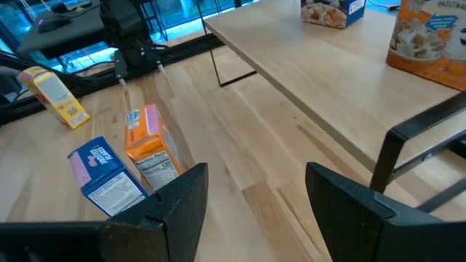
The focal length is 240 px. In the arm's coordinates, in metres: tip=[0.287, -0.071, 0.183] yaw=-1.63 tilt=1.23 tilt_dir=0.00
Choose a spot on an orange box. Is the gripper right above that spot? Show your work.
Orange box: at (149, 145)
Going straight down, the gripper lands: below the image
Offset right in the image ≈ -0.120 m
Offset up in the image ≈ 0.112 m
Image right, in the arm's axes = (cos(yaw), sin(yaw)) = (cos(-1.63), sin(-1.63)) = (-0.059, -0.998)
Image up, in the arm's axes = (-sin(yaw), cos(yaw)) = (0.998, -0.059)
Move = offset right × image right + offset up × image up = -0.120 × (-0.059, -0.998) + 0.112 × (0.998, -0.059) = (0.119, 0.113) m
Goal = tip + move = (0.287, -0.071) + (0.119, 0.113) = (0.406, 0.042) m
Distance to move = √(0.119² + 0.113²) = 0.164 m
Lined up (within 0.02 m)? 0.164 ≥ 0.02, so no
